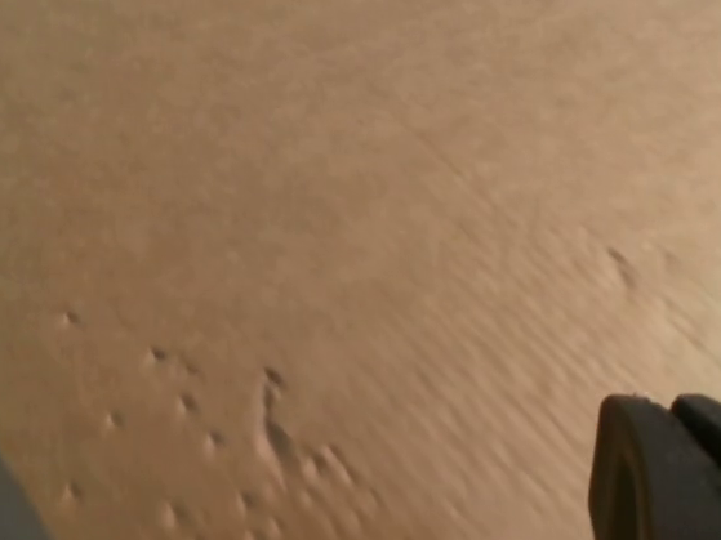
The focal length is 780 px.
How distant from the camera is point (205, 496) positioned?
15.3cm

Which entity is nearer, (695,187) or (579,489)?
(579,489)

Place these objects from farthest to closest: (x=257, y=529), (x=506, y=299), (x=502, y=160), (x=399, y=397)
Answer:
(x=502, y=160)
(x=506, y=299)
(x=399, y=397)
(x=257, y=529)

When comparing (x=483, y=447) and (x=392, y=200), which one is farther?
(x=392, y=200)

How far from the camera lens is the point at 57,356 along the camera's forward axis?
0.166m

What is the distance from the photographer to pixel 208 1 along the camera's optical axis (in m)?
0.246

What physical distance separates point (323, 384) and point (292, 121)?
8.4 cm

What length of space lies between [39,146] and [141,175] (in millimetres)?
26

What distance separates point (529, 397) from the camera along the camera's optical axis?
0.180 metres

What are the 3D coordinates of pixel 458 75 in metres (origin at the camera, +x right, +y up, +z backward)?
(0.031, 0.061, -0.247)

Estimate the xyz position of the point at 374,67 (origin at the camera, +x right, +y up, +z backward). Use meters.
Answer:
(0.004, 0.062, -0.242)

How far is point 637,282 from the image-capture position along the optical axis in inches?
8.19

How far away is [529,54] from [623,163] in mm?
51

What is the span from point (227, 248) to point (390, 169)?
0.175ft

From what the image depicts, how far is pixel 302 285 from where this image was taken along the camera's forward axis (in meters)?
0.188

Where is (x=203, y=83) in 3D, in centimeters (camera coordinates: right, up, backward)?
(-4.4, 5.3, -22.5)

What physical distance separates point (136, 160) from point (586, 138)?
0.132 metres

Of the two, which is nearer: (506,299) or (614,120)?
(506,299)

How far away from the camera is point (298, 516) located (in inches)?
6.07

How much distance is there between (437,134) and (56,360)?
122mm

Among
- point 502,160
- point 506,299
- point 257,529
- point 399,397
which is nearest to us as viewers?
point 257,529

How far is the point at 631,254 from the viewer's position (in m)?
0.214

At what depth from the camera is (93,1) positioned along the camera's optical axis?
236 millimetres
